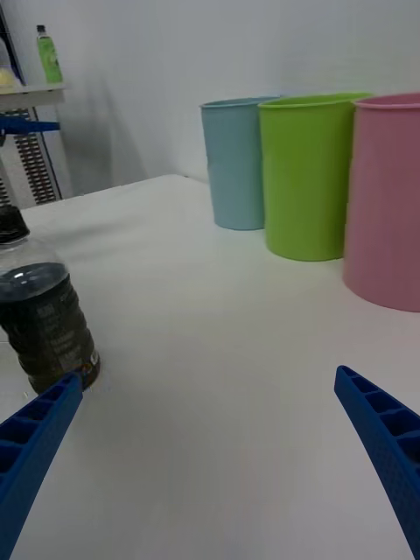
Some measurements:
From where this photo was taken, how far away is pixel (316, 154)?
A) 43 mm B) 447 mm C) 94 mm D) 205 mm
B
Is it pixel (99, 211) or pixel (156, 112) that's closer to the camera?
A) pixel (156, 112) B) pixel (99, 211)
B
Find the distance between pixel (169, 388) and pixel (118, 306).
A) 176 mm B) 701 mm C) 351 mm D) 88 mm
A
